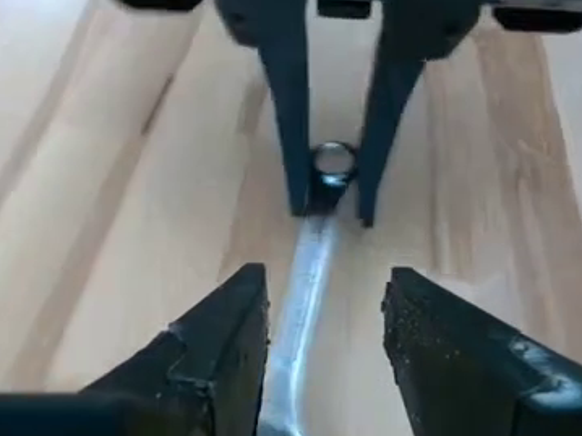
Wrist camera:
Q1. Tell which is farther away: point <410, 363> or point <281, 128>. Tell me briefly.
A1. For point <410, 363> versus point <281, 128>, the deeper object is point <281, 128>.

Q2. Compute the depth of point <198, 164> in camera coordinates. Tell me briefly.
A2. The range from the camera to point <198, 164> is 21.0 cm.

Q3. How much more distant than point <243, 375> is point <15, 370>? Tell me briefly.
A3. The front-to-back separation from point <243, 375> back to point <15, 370> is 7.8 cm.

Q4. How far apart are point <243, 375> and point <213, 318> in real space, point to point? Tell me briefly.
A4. Taking depth into account, point <243, 375> and point <213, 318> are 1.1 cm apart.

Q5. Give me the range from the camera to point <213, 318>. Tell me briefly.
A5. In this image, the depth of point <213, 318> is roughly 7.9 cm.

